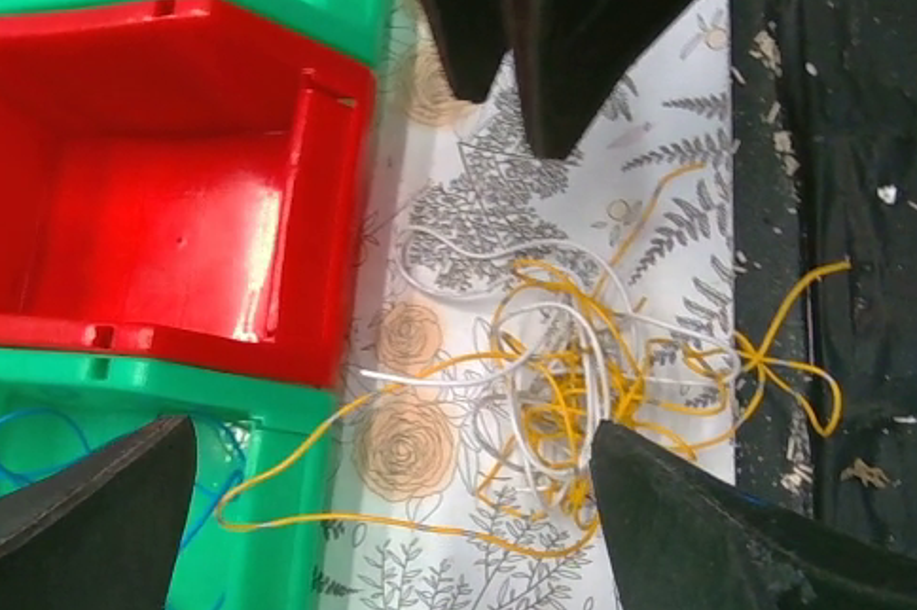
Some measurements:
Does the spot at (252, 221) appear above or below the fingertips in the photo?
The spot at (252, 221) appears above the fingertips in the photo.
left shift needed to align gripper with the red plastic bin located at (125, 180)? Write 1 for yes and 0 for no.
1
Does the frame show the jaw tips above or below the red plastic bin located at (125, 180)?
The jaw tips appear below the red plastic bin located at (125, 180) in the frame.
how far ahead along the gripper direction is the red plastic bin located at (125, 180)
About 19 centimetres, forward only.
